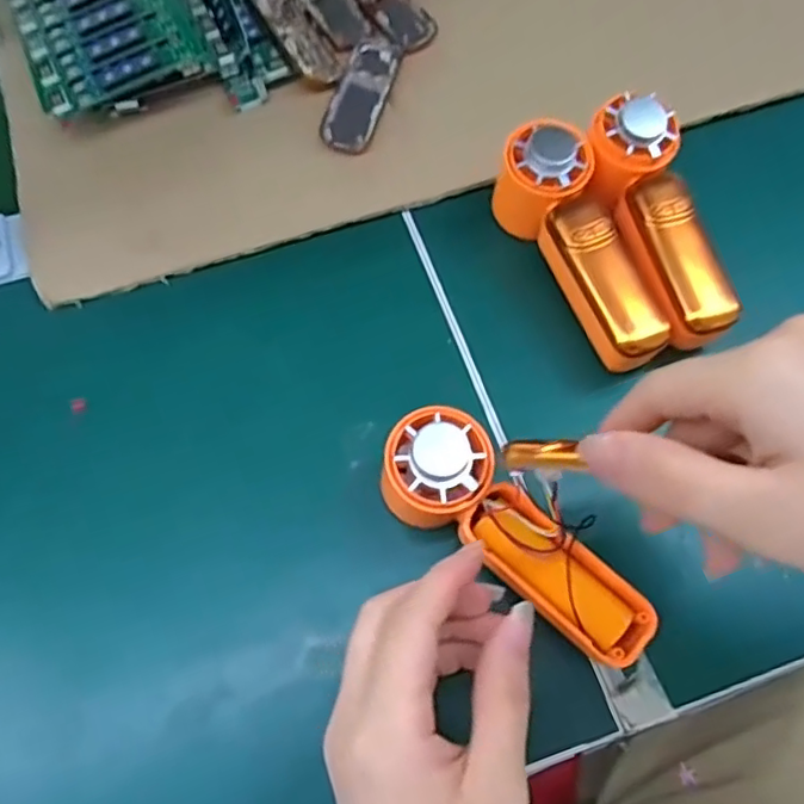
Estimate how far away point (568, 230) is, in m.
0.321
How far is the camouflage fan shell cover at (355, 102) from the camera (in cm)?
39.7
